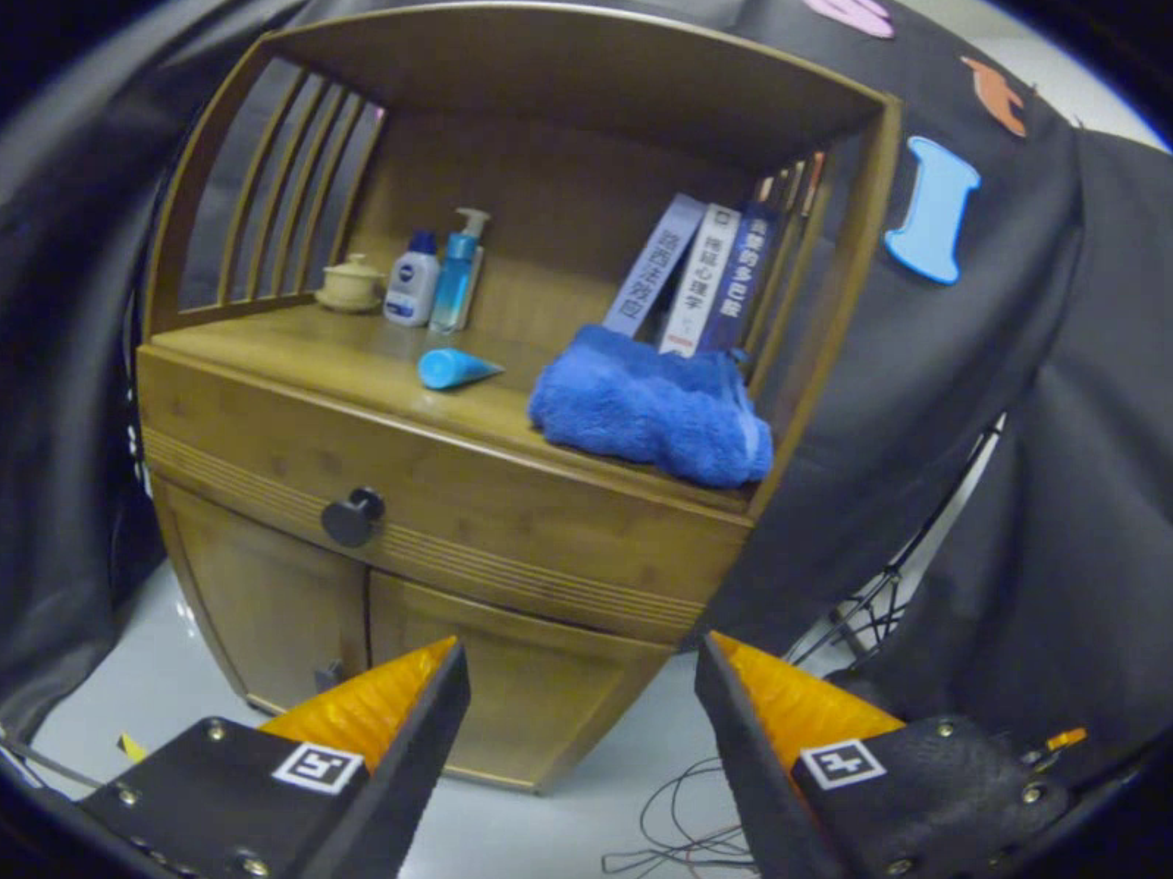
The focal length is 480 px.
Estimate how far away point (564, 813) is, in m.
0.627
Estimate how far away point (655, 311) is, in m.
0.479
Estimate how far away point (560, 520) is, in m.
0.332
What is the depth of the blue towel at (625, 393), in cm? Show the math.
Actual span ≈ 16.4 cm
Edge pixels: (544, 371), (770, 434)
Span in the image = √((770 - 544)² + (434 - 371)²) = 235 px
Distance from the camera = focal length · actual span / span in the image = 480 · 16.4 / 235 = 33.5 cm
